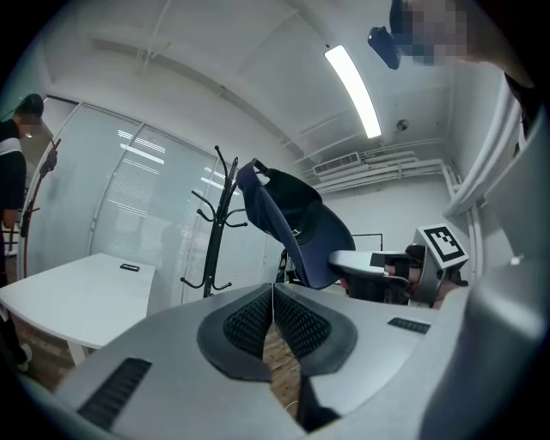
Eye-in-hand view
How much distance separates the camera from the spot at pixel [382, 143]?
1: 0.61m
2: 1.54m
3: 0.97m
2: 1.54m
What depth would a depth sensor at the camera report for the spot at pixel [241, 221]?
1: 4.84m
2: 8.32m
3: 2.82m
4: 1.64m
4: 1.64m
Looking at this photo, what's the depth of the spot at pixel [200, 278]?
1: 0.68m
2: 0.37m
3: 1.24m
3: 1.24m
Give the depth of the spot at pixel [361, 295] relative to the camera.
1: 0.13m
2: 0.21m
1: 0.13m
